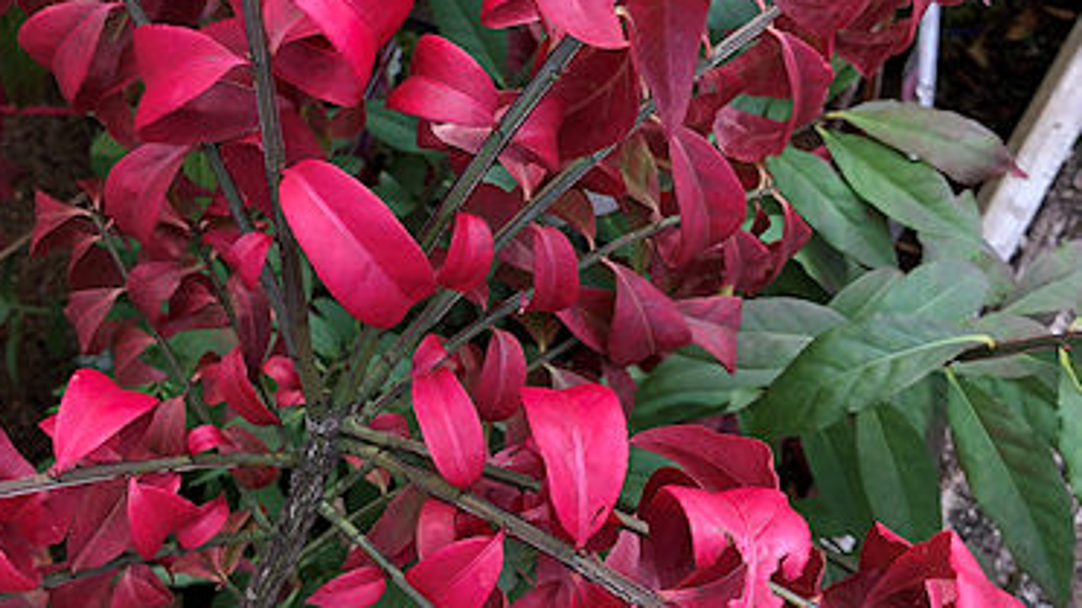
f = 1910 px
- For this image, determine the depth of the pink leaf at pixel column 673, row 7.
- That's 41 cm.
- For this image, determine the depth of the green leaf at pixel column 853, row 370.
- That's 57 cm.
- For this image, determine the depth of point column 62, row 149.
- That's 101 cm.
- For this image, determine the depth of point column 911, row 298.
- That's 61 cm.
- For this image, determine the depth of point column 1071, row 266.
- That's 65 cm.
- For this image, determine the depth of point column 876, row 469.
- That's 62 cm.
